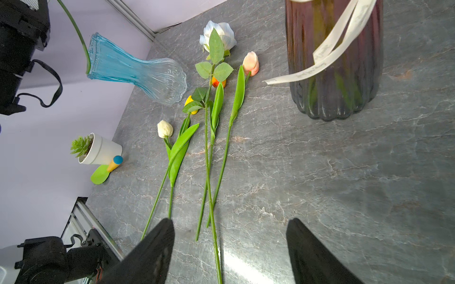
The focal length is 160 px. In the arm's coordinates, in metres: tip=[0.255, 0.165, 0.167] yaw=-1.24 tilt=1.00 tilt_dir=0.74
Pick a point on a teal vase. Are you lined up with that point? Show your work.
Teal vase: pixel (137, 71)
Spot straight below the gripper: (289, 221)
Offset right in the picture ≈ -0.261 m
Offset up in the picture ≈ 0.279 m
Picture right, in the arm's axes = (cos(yaw), sin(yaw)) = (cos(-1.24), sin(-1.24)) = (0.325, -0.946)
Picture up, in the arm's axes = (-sin(yaw), cos(yaw)) = (0.946, 0.325)
Move = offset right × picture right + offset up × picture up = -0.261 × (0.325, -0.946) + 0.279 × (0.946, 0.325) = (0.179, 0.338) m
Target = tip + move = (0.255, 0.165) + (0.179, 0.338) = (0.434, 0.503) m
Distance to move = √(0.179² + 0.338²) = 0.382 m
Lined up (within 0.02 m)? 0.382 ≥ 0.02, so no
